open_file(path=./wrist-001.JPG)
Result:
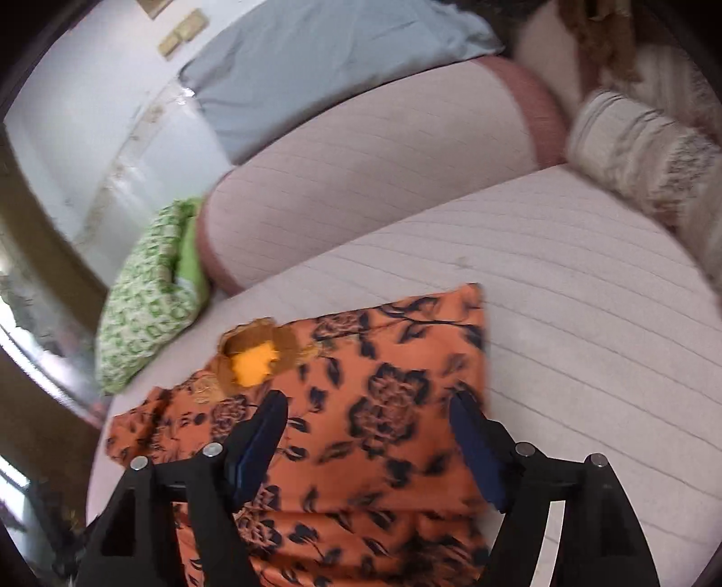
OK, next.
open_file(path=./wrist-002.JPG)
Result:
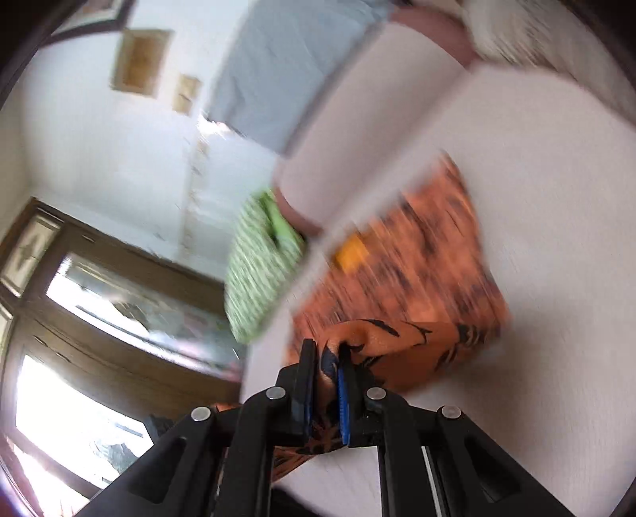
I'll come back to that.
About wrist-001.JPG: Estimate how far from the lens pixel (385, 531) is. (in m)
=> 0.142
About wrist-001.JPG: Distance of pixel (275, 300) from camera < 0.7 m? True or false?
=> true
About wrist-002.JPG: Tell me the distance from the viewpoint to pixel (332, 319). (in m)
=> 0.517
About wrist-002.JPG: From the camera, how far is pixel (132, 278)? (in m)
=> 1.194
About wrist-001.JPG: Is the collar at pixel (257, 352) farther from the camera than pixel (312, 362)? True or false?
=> true
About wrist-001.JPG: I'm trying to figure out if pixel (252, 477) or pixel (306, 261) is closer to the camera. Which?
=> pixel (252, 477)
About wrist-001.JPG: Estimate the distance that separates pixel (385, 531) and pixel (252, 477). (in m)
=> 0.125
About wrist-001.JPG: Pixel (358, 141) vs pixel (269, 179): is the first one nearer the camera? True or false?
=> true
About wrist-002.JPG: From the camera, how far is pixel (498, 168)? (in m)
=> 0.246
